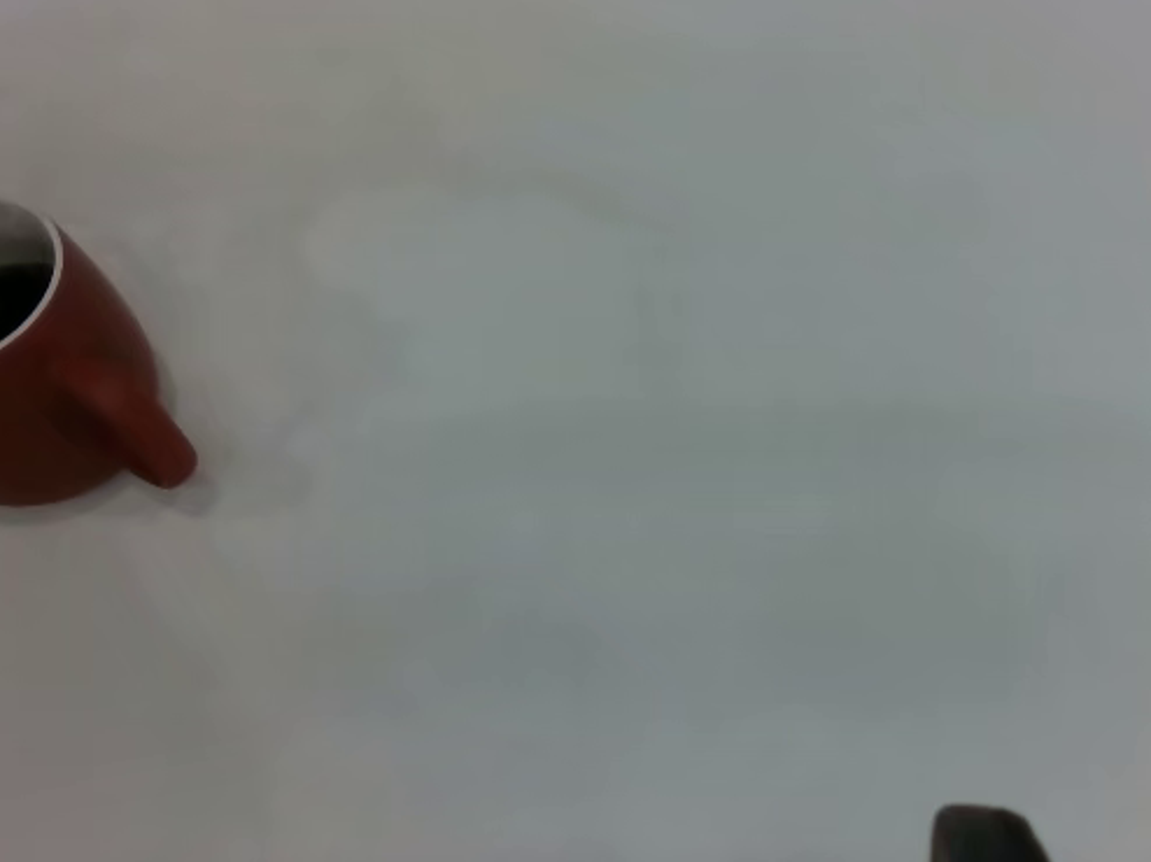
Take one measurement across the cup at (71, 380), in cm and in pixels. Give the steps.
True size: about 9.7 cm
Opposite edges: (71, 238), (71, 497)
Apparent size = 497 - 238 = 259 px
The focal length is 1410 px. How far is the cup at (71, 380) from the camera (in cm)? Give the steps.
Distance = focal length * true size / apparent size = 1410 * 9.7 / 259 = 52.8 cm
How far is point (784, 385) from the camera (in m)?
0.567
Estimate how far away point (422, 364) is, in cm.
57.2
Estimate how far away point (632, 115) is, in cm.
63.8
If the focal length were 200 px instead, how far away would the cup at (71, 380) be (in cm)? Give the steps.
Distance = focal length * true size / apparent size = 200 * 9.7 / 259 = 7.5 cm
